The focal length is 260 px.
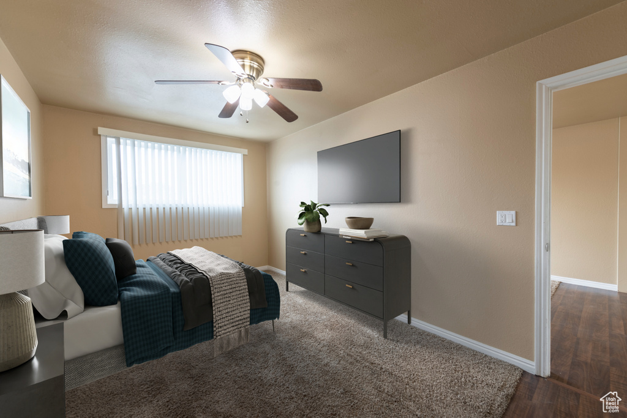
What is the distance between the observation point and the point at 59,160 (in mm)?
3174

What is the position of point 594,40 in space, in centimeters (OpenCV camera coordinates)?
(181, -108, 170)

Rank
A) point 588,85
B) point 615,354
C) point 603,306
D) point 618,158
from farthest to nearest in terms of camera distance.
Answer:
1. point 618,158
2. point 603,306
3. point 588,85
4. point 615,354

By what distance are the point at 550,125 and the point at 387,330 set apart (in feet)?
7.07

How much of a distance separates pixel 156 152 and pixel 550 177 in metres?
4.43

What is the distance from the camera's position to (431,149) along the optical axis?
2.55 meters

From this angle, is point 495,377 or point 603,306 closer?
point 495,377

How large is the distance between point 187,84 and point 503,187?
9.83 feet

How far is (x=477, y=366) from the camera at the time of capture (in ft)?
6.58

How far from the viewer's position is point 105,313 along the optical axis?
5.36 ft

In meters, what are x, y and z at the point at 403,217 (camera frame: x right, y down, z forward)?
(0.96, 0.09, 2.81)

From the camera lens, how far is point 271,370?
1960 mm

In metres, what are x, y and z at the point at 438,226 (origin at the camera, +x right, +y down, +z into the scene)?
(1.19, 0.17, 2.52)

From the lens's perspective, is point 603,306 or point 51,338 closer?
point 51,338

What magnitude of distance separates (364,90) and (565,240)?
4.12m

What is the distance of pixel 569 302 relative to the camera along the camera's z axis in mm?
3264

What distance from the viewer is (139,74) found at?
94.0 inches

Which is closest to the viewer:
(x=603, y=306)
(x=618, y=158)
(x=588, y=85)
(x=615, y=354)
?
(x=615, y=354)

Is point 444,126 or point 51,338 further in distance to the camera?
point 444,126

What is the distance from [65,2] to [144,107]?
5.69ft

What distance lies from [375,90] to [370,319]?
242 cm

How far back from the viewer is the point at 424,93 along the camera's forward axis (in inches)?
101

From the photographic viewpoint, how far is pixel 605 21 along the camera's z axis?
1.65 metres
